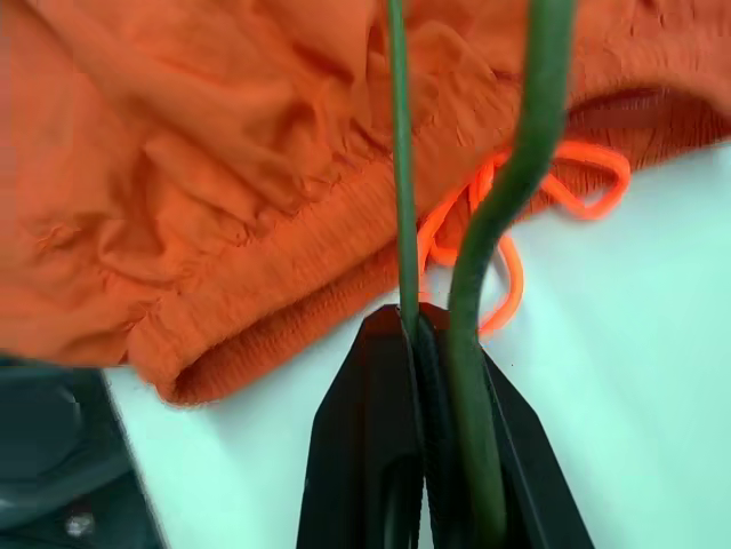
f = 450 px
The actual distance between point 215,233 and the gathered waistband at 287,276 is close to 2.5 centimetres.
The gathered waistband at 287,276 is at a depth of 12.4 centimetres.
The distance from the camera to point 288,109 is 13.1 centimetres.
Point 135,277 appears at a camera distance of 12.2 centimetres.
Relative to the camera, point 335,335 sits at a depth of 13.6 centimetres.
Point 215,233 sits 12.7 centimetres from the camera.
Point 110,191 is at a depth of 12.7 centimetres.
